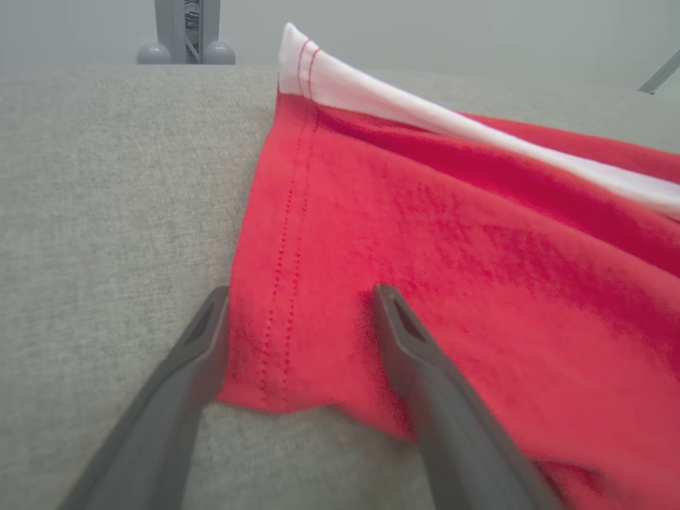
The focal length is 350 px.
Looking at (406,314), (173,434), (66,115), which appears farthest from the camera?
(66,115)

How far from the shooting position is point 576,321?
114 mm

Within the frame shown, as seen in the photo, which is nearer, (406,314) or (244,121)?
(406,314)

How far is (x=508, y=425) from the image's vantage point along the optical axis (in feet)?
0.284

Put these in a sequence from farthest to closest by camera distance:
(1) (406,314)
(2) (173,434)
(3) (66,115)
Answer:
(3) (66,115) → (1) (406,314) → (2) (173,434)

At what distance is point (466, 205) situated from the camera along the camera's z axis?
0.130 metres

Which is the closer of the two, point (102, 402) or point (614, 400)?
point (102, 402)

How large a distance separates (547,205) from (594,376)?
7.1 centimetres

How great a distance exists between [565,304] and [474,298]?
31mm

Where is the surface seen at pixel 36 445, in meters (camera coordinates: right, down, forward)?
(-0.064, 0.040, 0.064)

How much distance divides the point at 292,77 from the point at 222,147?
4.2 centimetres

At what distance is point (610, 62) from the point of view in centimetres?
73.2

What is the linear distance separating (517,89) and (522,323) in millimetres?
254

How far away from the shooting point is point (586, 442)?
0.286 feet

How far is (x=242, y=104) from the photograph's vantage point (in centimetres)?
16.3

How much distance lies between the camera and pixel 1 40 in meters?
0.318

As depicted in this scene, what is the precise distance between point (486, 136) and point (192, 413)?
0.480 feet

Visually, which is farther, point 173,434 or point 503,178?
point 503,178

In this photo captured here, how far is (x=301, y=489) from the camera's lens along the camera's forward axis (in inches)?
2.94

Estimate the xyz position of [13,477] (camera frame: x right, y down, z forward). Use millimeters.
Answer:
(-65, 45, 60)

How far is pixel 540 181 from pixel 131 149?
159 millimetres

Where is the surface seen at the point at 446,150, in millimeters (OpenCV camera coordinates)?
(44, -43, 148)

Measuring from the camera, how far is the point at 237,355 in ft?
0.282
